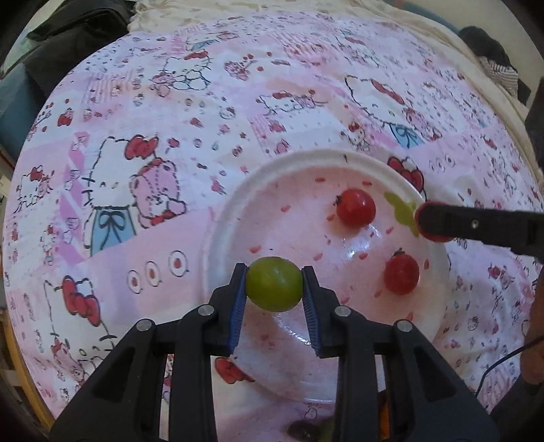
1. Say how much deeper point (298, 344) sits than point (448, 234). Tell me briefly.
Along the optical axis, point (298, 344) is offset behind point (448, 234) by 4 cm.
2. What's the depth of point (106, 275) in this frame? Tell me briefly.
Point (106, 275) sits 12 cm from the camera.
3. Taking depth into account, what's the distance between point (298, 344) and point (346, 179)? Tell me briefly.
Straight-line distance, point (298, 344) to point (346, 179): 14 cm.
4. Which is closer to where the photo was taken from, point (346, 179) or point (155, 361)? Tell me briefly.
Checking point (346, 179) against point (155, 361), the one with less depth is point (155, 361).
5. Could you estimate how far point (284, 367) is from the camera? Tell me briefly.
In camera coordinates, point (284, 367) has a depth of 11 cm.
